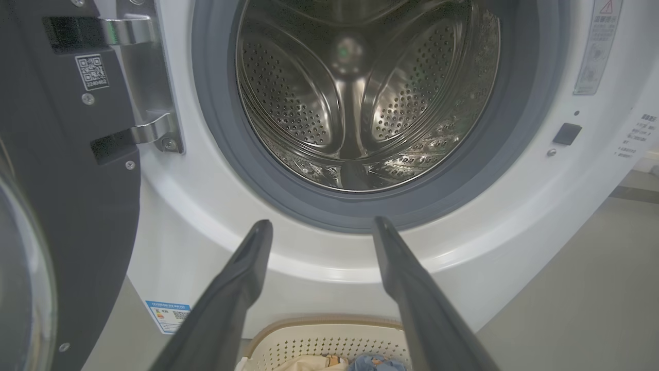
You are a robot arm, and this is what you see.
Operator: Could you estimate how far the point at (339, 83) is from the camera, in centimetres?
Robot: Around 53.8 centimetres.
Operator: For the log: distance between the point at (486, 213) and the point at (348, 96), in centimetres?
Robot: Around 36.2 centimetres.
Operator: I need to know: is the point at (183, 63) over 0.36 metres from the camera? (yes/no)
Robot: No.
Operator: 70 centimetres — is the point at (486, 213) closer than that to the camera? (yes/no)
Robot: Yes.
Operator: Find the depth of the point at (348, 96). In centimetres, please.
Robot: Around 55.6 centimetres.
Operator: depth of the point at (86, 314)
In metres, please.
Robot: Around 0.193 metres.
